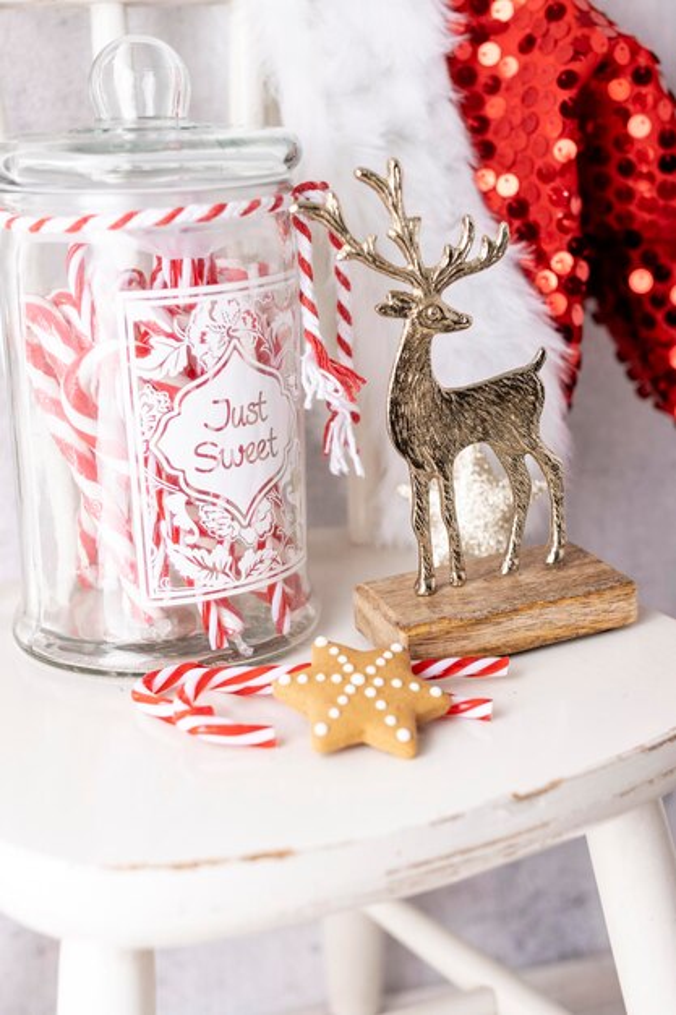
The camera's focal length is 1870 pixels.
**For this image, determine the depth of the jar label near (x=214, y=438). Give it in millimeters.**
699 mm.

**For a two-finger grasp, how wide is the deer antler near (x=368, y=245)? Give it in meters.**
0.038 m.

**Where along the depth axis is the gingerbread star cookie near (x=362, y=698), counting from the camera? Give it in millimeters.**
666 mm.

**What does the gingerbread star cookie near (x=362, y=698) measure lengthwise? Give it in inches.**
2.4 in.

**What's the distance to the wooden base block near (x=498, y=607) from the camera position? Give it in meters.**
0.724 m.

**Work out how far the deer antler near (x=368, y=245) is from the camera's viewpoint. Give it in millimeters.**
684 mm.

